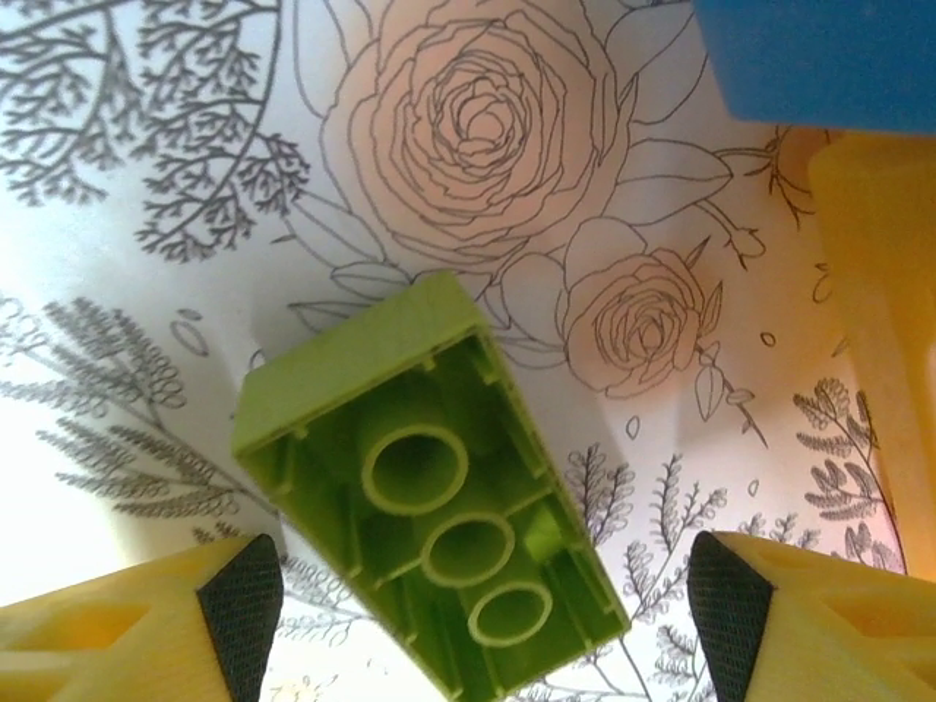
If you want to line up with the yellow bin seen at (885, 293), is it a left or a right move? Right!
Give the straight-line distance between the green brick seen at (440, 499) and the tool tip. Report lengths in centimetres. Estimated at 2.7 centimetres.
